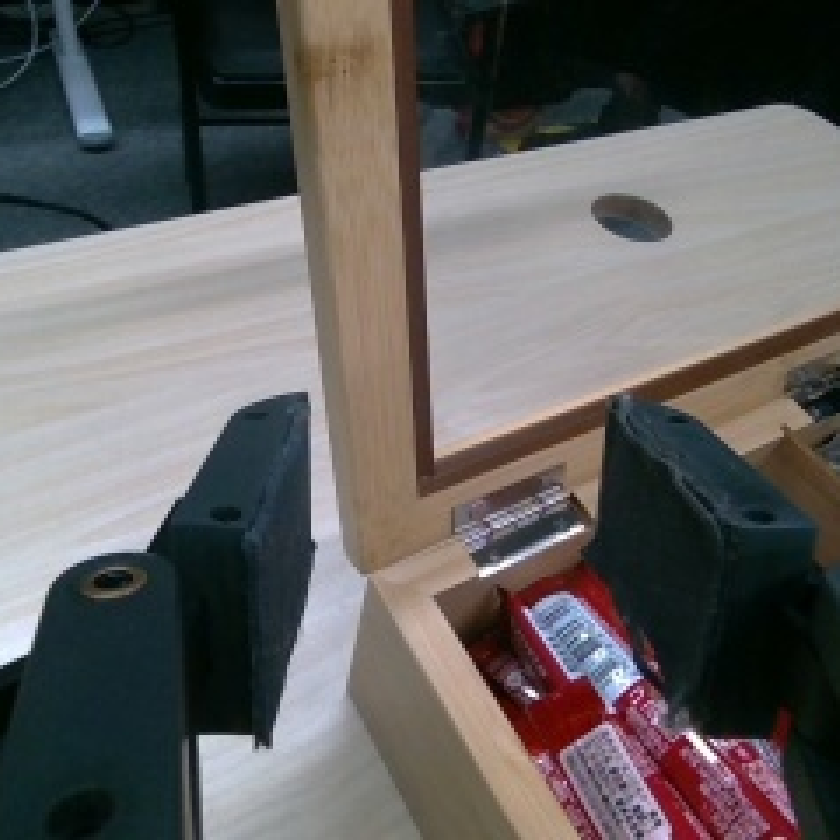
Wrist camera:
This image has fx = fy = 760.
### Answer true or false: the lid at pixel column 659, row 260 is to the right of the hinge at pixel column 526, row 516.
true

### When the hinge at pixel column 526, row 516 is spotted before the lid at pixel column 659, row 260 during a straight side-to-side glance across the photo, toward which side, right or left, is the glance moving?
right

